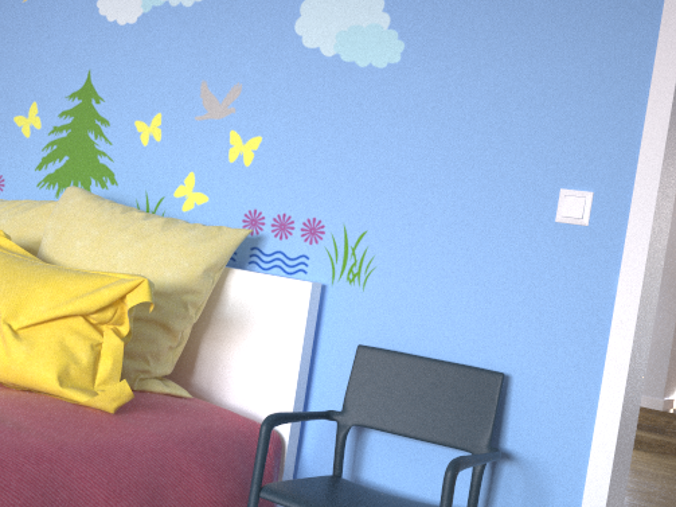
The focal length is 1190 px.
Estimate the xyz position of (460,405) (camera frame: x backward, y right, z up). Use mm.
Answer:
(-2919, 295, -369)

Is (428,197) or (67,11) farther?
(67,11)

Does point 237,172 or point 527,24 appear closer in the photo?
point 527,24

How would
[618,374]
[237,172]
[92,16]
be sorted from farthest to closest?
1. [92,16]
2. [237,172]
3. [618,374]

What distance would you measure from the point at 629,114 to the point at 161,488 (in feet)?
4.50

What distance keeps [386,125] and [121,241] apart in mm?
761

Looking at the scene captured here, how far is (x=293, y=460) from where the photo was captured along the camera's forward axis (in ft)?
10.4

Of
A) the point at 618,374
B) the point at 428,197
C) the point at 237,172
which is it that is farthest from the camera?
the point at 237,172

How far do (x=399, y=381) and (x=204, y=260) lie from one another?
0.60 m

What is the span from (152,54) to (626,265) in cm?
155

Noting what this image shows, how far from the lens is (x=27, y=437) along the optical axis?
94.3 inches

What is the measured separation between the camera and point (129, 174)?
355 cm

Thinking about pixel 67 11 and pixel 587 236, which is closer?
pixel 587 236

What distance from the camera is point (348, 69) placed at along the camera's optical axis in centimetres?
320

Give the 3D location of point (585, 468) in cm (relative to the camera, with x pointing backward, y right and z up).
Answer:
(-283, 57, -50)

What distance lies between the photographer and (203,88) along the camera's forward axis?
11.3ft

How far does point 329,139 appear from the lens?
10.5 feet

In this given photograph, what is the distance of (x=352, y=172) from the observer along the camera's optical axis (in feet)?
10.4

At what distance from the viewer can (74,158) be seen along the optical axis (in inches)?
144

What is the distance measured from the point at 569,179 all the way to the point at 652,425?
254 inches

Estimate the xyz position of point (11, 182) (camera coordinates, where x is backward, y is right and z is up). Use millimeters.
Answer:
(-3787, -1057, 232)

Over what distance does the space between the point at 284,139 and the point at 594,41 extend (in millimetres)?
873

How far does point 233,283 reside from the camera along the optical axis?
324 centimetres
